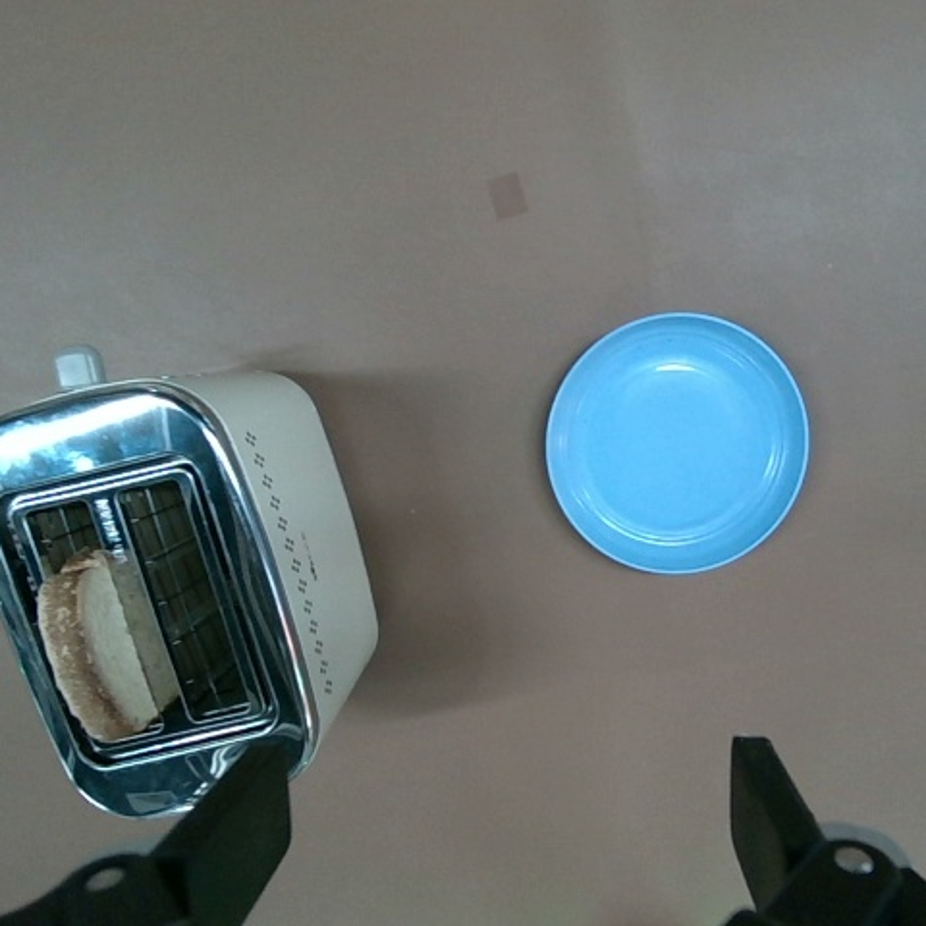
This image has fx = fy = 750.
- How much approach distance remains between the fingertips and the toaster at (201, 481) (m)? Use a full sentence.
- To be level with the toaster at (201, 481), the gripper must still advance 0.239 m.
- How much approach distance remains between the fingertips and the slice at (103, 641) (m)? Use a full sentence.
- To be level with the slice at (103, 641), the gripper must still advance 0.216 m.
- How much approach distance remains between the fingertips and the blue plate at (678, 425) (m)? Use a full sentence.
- To be level with the blue plate at (678, 425), the gripper must still advance 0.419 m.
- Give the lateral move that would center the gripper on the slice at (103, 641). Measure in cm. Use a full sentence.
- I need to move sideways to line up with the slice at (103, 641), and the move is 22.7 cm left.
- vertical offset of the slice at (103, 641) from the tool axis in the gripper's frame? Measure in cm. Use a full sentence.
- For the arm to point straight at the slice at (103, 641), its up/down shift in the end effector's frame is 4.5 cm down.
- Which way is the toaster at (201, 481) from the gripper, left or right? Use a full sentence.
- Relative to the gripper, the toaster at (201, 481) is on the left.
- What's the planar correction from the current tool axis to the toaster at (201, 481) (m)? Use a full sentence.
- To line the gripper up with the toaster at (201, 481) in its own frame, it should move 0.183 m left and 0.036 m up.
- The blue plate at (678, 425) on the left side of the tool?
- no
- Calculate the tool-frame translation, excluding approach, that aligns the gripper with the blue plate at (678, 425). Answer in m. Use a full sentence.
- The alignment correction needed for the blue plate at (678, 425) in the gripper's own frame is 0.099 m right and 0.061 m up.
